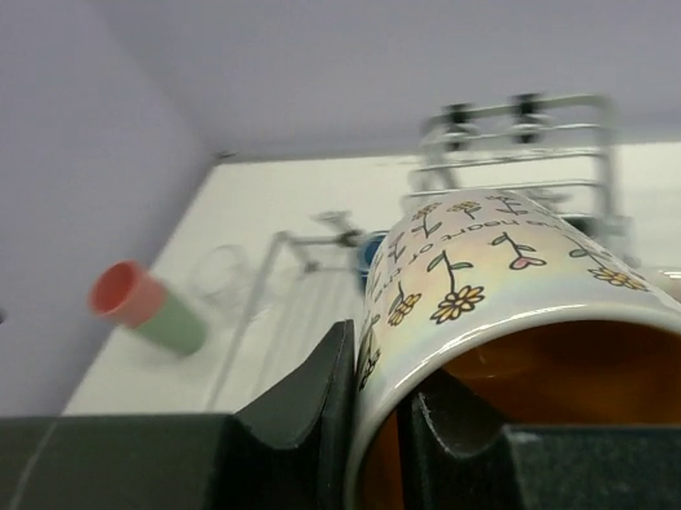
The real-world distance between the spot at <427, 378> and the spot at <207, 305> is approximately 29.3 inches.
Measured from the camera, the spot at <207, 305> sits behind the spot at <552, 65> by 7.4 inches.
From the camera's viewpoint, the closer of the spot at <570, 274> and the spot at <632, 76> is the spot at <570, 274>.
